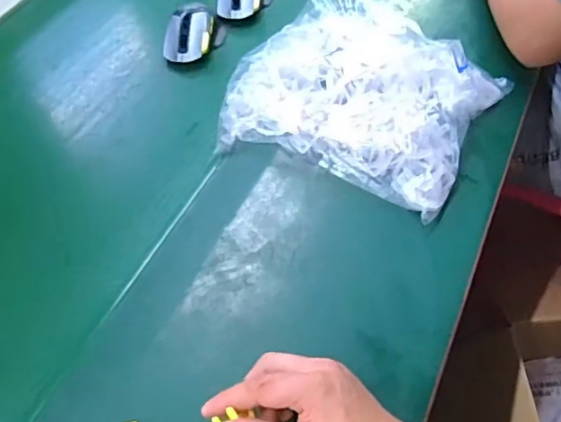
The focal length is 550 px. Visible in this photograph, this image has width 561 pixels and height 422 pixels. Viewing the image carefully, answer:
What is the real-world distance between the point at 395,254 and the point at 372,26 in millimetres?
321

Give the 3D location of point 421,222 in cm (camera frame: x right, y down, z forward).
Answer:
(15.1, 1.2, 57.3)

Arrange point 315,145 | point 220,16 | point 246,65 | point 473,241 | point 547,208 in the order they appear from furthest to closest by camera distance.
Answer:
1. point 547,208
2. point 220,16
3. point 246,65
4. point 315,145
5. point 473,241

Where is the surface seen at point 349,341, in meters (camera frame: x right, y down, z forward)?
(0.067, 0.125, 0.522)

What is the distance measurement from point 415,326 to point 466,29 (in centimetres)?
45.7

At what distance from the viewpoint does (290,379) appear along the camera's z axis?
1.358 feet

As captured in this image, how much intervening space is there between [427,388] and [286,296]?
15.7cm

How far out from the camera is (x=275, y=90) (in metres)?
0.649

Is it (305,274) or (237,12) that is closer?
(305,274)

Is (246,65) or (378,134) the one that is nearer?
(378,134)

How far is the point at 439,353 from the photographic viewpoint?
1.660 feet

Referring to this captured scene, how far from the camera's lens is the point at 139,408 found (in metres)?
0.486

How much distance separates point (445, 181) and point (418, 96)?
11.5cm

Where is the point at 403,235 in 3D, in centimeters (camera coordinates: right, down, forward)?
(13.1, 2.6, 57.4)

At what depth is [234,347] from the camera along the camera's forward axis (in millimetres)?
510

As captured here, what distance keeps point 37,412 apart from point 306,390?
0.812ft

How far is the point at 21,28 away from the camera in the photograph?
29.91 inches

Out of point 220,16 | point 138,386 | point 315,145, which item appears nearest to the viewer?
point 138,386

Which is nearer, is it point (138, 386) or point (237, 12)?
point (138, 386)

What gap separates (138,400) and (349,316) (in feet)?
0.677

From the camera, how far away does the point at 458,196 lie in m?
0.592

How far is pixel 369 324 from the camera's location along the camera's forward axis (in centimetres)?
53.4

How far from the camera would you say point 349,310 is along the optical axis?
1.782 feet
